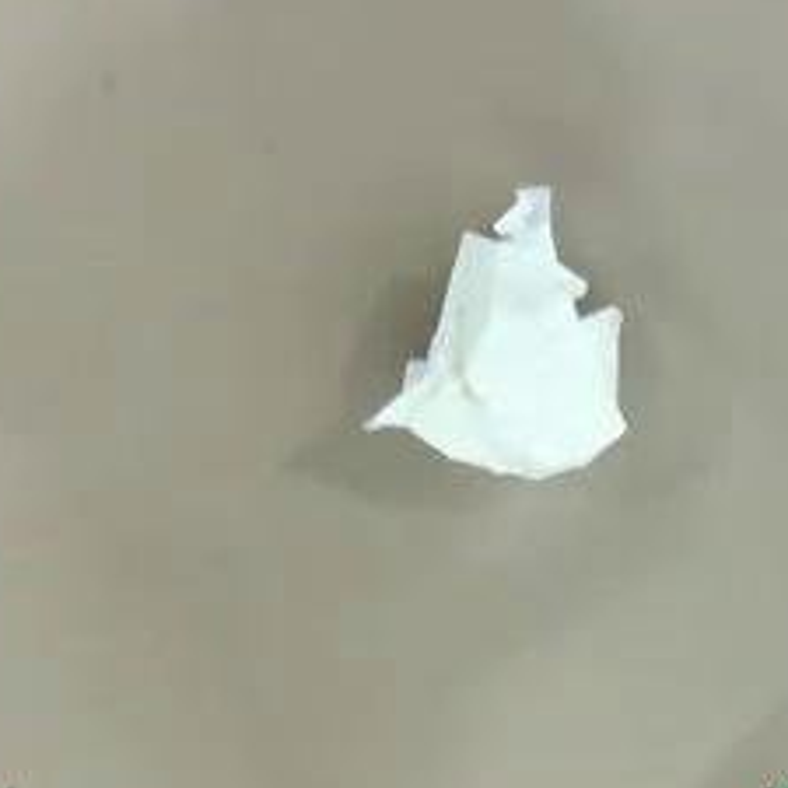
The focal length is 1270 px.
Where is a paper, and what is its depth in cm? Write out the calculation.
Location: (513, 394)
Opposite edges: (442, 301), (614, 389)
Size in the image = sqrt((614 - 442)^2 + (389 - 301)^2) = 193 px
Physical size: about 4.0 cm
Distance = focal length * physical size / size in the image = 1270 * 4.0 / 193 = 26.3 cm
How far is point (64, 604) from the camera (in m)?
0.30
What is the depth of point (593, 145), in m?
0.28
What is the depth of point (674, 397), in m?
0.30
